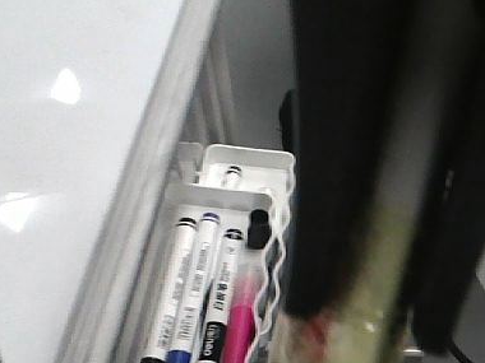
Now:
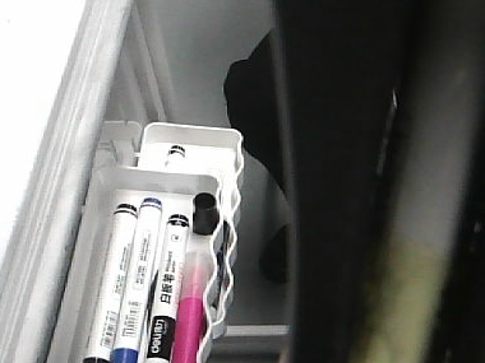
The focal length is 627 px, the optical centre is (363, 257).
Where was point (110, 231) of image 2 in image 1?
[171, 242]
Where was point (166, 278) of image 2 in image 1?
[220, 287]
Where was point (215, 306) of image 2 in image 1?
[262, 316]
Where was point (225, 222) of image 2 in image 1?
[275, 238]
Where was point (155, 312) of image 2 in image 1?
[208, 318]
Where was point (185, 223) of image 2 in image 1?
[240, 237]
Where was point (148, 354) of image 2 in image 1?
[200, 357]
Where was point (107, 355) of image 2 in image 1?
[163, 356]
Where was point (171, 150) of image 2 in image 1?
[229, 170]
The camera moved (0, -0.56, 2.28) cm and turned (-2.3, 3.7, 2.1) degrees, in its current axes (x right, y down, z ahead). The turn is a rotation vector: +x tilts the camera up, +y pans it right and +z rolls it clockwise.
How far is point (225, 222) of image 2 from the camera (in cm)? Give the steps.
In image 1: (275, 238)
Lens distortion: small
Without the rotation = (275, 238) rotated by (2.3, -3.7, -2.1) degrees = (232, 216)
Parallax in x = 232 − 225 = 7 px, too small to triangulate
Depth ≈ 44.7 cm
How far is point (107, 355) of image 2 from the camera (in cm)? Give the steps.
In image 1: (163, 356)
Lens distortion: small
Without the rotation = (163, 356) rotated by (2.3, -3.7, -2.1) degrees = (122, 340)
Parallax in x = 122 − 107 = 15 px
Pixels from centre = 122 − 363 = -241 px
Depth = (focal length × move right − pixels from centre × move ahead) ÷ parallax = (627 × 0 − (-241) × 2.28) ÷ 15 = (0 − (-549.48)) ÷ 15 = 549.48 ÷ 15 = 36.6 cm
